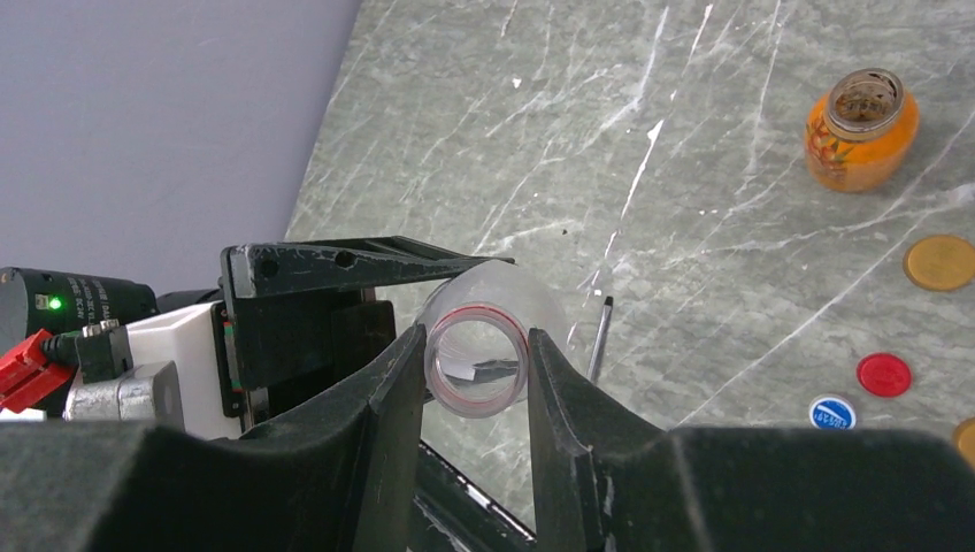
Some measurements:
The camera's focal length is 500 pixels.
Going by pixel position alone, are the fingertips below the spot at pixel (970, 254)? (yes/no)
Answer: Yes.
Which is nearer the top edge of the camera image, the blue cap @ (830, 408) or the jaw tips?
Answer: The jaw tips are nearer the top of the camera image than the blue cap @ (830, 408).
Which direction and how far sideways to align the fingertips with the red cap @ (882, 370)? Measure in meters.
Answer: For the red cap @ (882, 370): 0.286 m to the right.
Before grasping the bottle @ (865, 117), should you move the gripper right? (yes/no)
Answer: Yes
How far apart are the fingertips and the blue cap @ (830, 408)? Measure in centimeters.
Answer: My estimate: 35.1 cm.
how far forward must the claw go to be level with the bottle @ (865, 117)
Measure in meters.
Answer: 0.182 m ahead.
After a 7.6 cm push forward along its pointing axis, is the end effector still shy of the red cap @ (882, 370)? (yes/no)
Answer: Yes
